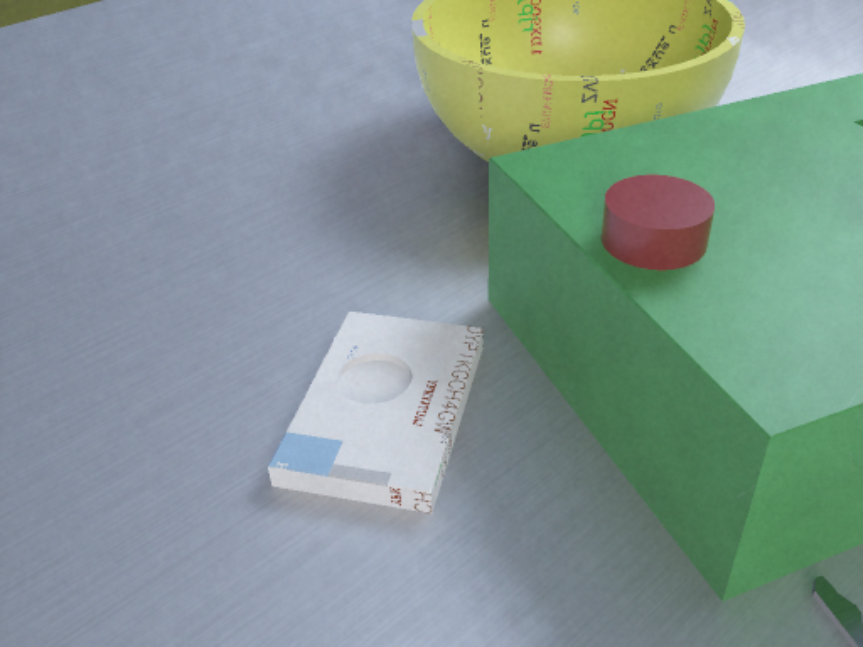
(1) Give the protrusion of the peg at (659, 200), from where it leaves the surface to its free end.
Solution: 0.012 m
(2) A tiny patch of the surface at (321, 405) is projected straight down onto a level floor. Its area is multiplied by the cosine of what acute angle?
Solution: 0 degrees
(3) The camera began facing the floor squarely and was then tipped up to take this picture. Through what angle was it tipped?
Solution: 52 degrees
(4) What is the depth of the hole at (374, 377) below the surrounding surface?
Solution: 0.003 m
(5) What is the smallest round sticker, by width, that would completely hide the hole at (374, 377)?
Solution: 0.023 m
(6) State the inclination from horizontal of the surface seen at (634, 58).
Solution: 59 degrees
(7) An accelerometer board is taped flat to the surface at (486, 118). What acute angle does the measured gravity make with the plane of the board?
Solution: 13 degrees
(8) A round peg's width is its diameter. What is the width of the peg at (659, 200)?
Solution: 0.028 m
